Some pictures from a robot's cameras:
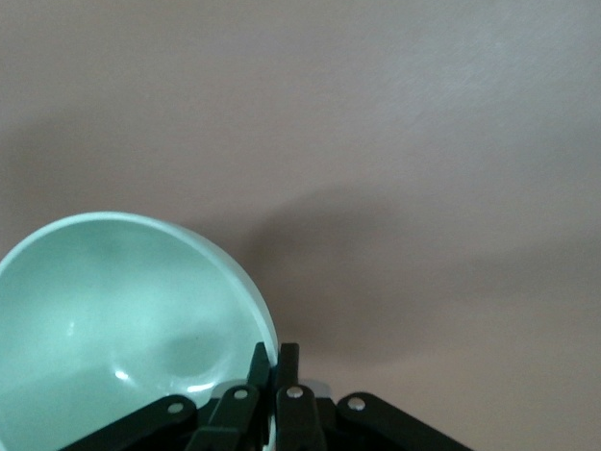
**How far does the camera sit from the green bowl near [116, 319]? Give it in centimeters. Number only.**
19.0

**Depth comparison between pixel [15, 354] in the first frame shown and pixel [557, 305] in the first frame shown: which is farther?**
pixel [557, 305] in the first frame shown

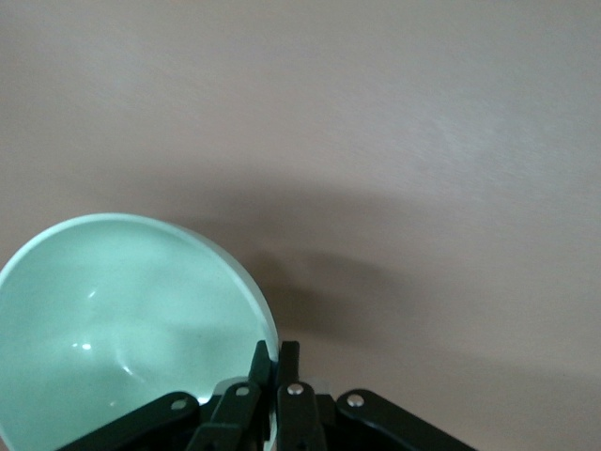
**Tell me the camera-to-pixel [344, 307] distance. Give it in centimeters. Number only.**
23.5

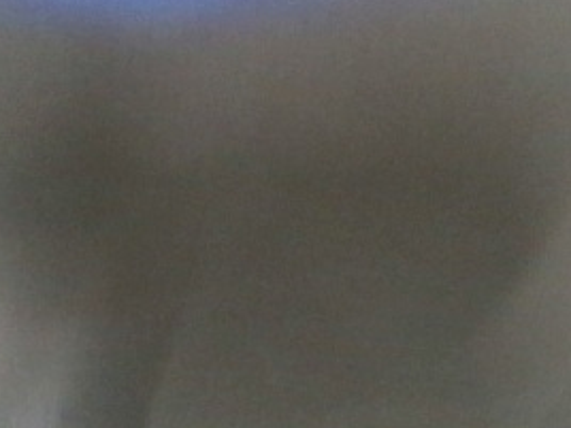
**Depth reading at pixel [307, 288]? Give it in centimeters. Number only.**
13.4

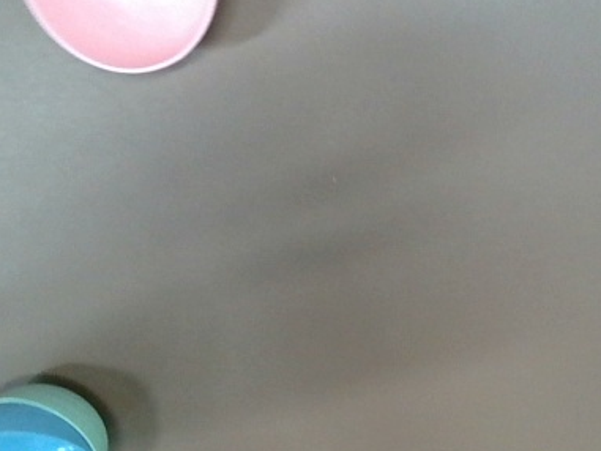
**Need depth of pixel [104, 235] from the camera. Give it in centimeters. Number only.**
55.8

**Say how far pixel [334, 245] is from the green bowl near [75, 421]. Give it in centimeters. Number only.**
29.6

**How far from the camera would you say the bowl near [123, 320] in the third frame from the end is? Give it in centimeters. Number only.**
19.0

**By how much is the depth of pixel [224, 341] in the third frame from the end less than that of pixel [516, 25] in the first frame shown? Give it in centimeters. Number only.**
4.8

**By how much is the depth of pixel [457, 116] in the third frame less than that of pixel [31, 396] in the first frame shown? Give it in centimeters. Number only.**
4.7

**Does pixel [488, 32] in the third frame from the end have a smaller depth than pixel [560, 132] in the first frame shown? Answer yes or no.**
yes

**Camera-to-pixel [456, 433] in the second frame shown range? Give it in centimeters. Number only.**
23.4

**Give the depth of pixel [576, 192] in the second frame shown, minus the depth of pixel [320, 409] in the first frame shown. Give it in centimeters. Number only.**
8.6

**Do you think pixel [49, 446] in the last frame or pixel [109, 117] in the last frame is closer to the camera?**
pixel [109, 117] in the last frame

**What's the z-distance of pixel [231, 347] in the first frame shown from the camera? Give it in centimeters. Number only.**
18.4

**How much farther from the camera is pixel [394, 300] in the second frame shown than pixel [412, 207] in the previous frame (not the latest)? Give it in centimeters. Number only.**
10.1

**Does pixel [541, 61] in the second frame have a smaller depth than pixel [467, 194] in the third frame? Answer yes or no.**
no

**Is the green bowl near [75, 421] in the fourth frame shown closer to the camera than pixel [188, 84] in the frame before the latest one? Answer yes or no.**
no

